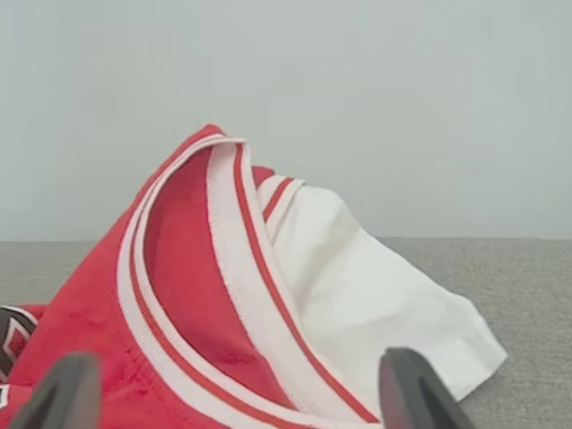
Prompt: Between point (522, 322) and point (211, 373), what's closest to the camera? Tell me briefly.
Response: Point (211, 373), it seems.

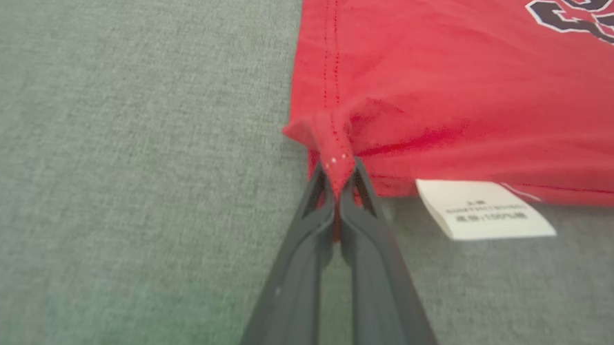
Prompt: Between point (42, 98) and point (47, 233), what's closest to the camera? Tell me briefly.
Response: Point (47, 233), it seems.

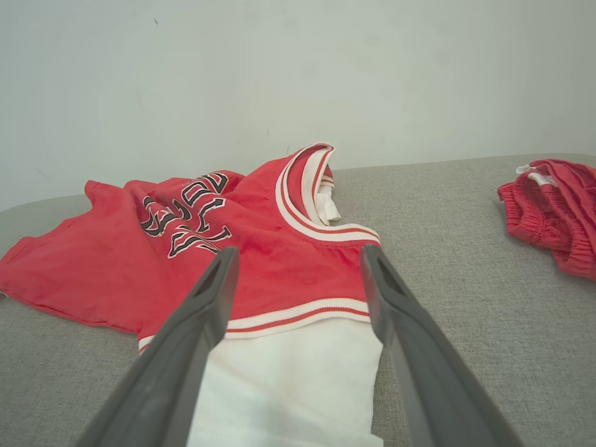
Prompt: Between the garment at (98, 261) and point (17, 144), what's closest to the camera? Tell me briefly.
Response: The garment at (98, 261), it seems.

